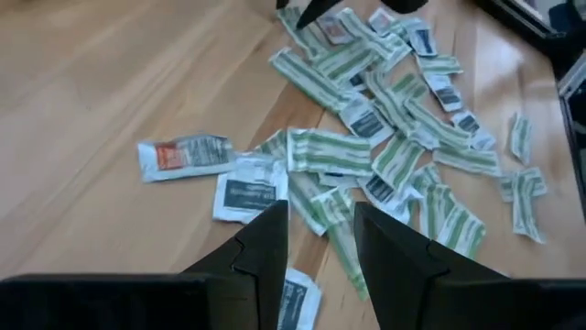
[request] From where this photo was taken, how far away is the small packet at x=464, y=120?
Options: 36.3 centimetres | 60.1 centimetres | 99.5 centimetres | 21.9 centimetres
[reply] 36.3 centimetres
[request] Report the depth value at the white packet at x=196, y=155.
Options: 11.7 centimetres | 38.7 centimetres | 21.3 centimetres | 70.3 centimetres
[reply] 21.3 centimetres
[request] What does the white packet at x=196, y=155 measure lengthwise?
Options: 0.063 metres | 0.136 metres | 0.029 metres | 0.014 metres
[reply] 0.063 metres
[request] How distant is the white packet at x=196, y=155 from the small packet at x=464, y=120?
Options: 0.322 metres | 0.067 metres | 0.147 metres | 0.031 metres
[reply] 0.322 metres
